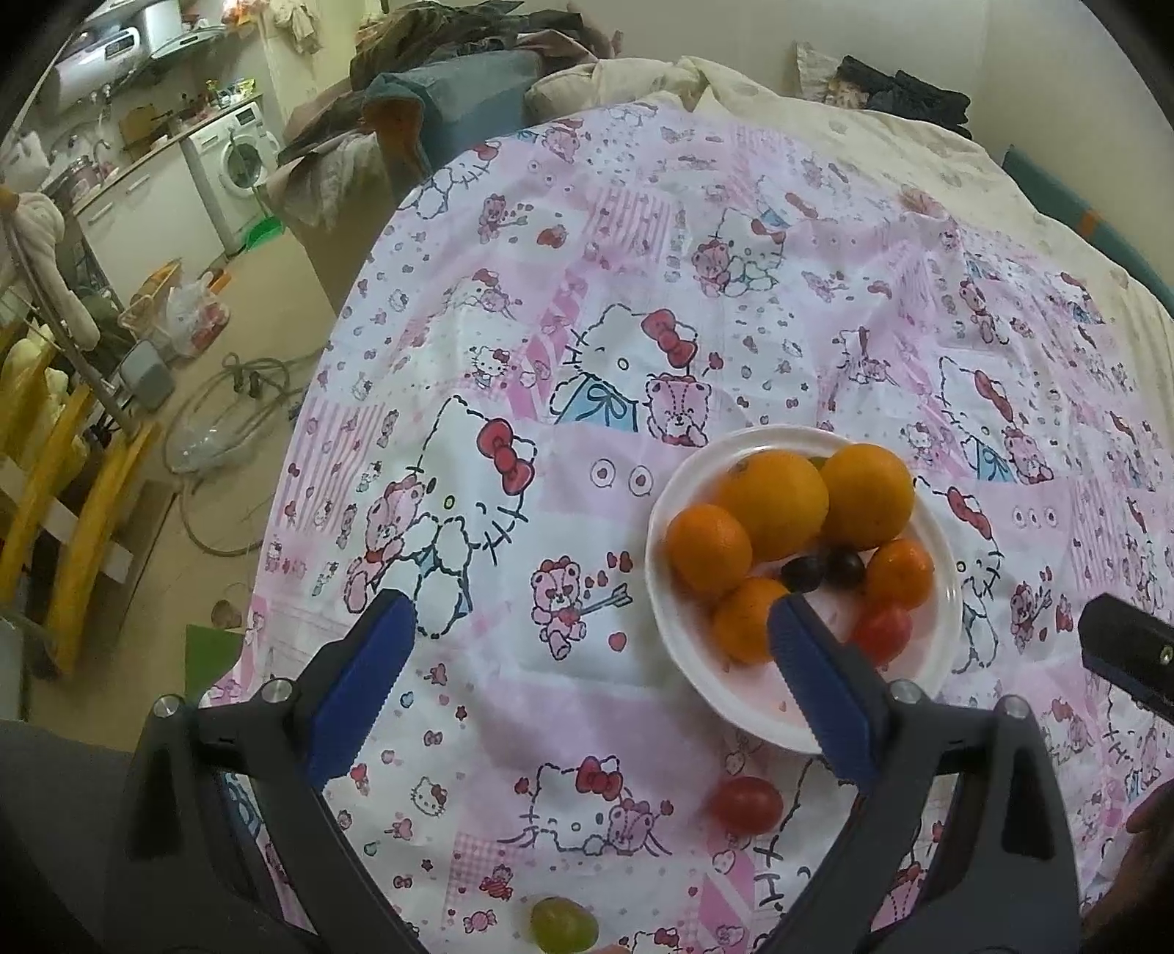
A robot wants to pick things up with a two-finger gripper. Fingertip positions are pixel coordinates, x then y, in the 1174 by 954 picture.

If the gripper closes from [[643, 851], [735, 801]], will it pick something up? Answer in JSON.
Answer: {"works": false, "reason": "finger_hits_object"}

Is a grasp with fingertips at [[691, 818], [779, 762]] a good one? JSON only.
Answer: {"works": false, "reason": "blocked"}

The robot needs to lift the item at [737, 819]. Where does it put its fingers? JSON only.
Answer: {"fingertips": [[677, 819], [806, 789]]}

